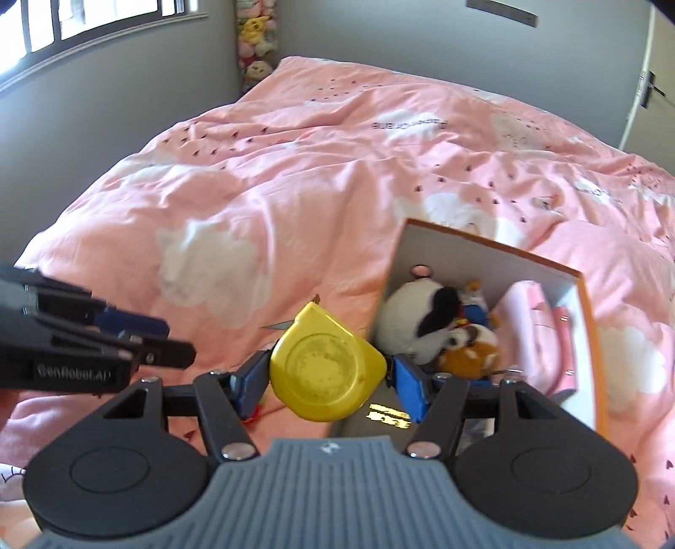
[request] Depth reading at the black-and-white plush at x=415, y=321?
Options: 276 millimetres | 154 millimetres
[reply] 276 millimetres
[request] In this image, which is closer: the spot at x=493, y=398 or the orange box at x=588, y=321?
Options: the spot at x=493, y=398 | the orange box at x=588, y=321
[reply] the spot at x=493, y=398
[request] At what distance from the camera does the yellow tape measure at x=327, y=371 appear?
Options: 187 millimetres | 127 millimetres
[reply] 127 millimetres
[request] Check whether the spot at x=304, y=67 lies at a greater depth than the brown plush at x=472, y=352.
Options: No | Yes
[reply] Yes
[request] How far does the spot at x=586, y=381 lie from the point of view of this shot?
Options: 296 millimetres | 210 millimetres
[reply] 210 millimetres
[request] Who's closer to the camera, the spot at x=226, y=408 or the spot at x=366, y=283?
Options: the spot at x=226, y=408 | the spot at x=366, y=283
[reply] the spot at x=226, y=408
[request] Could you check which is nearer to the camera, the spot at x=202, y=64 or the spot at x=310, y=89?
Options: the spot at x=310, y=89 | the spot at x=202, y=64
[reply] the spot at x=310, y=89
[request] Taking depth into account, what's the distance between the orange box at x=588, y=321 and the black-and-white plush at x=415, y=321?
Options: 402 millimetres | 183 millimetres | 271 millimetres
[reply] 183 millimetres
